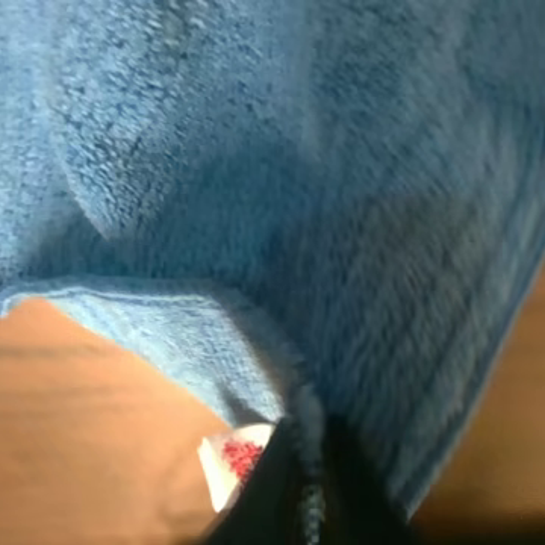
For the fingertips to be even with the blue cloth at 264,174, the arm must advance 8.1 centimeters.
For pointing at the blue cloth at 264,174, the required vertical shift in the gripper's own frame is up.
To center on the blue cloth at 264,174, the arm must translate left.
